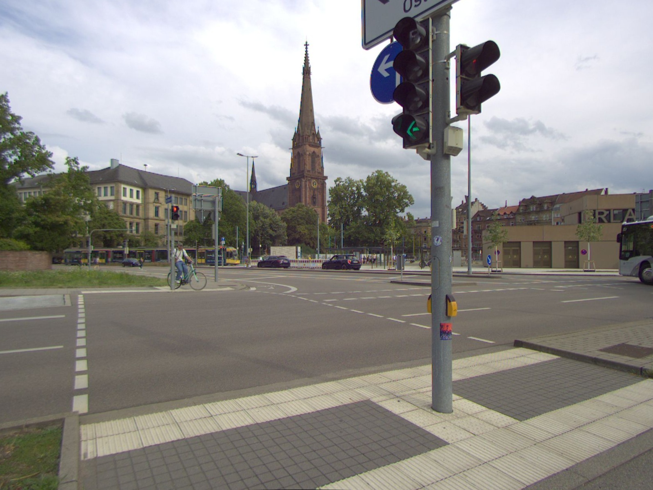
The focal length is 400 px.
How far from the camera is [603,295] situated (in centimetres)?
1313

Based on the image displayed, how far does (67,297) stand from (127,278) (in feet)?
24.5

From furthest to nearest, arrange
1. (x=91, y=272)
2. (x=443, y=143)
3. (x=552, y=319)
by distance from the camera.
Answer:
(x=91, y=272)
(x=552, y=319)
(x=443, y=143)

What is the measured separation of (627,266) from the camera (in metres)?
20.9

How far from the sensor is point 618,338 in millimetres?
6363

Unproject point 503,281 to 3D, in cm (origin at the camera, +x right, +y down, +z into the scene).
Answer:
(775, 153, 1815)

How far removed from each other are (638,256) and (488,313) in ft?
50.5

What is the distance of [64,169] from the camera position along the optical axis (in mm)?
55613

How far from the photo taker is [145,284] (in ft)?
50.5

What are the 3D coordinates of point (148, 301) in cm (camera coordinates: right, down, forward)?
(-451, 137, 995)

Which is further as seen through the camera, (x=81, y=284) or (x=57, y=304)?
(x=81, y=284)

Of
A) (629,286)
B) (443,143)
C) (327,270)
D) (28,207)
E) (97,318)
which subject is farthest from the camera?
(28,207)

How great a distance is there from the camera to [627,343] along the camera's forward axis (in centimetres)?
606

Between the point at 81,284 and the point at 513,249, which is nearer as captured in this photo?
the point at 81,284

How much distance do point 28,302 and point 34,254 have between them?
147 ft

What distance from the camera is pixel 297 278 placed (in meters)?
23.1

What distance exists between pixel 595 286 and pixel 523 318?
9230 millimetres

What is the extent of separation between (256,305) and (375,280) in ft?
35.5

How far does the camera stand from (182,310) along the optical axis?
886cm

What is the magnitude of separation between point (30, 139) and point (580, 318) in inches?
2447

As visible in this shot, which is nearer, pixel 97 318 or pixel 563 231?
pixel 97 318

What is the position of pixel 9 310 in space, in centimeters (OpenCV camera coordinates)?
(-666, 134, 808)

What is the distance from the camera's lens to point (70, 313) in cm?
808
